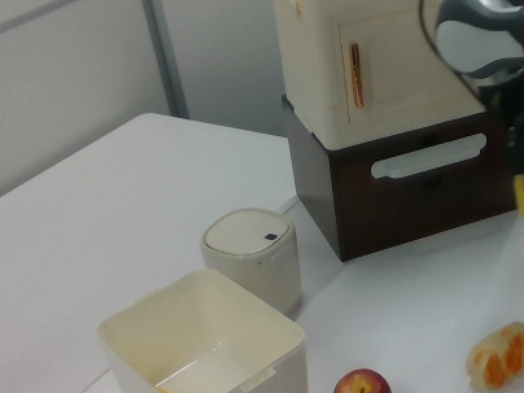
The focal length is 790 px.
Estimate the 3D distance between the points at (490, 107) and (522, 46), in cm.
23.1
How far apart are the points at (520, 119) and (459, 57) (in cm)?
20.7
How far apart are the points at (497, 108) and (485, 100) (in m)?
0.020
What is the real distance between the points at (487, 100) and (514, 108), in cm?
3.9
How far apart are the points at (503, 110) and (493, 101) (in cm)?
1.9
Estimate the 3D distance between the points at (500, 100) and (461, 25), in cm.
20.0
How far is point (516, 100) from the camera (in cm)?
105.9
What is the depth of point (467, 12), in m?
0.880
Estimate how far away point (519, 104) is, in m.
1.061
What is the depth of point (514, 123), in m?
1.075
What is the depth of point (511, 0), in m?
0.894
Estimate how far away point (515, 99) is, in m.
1.058
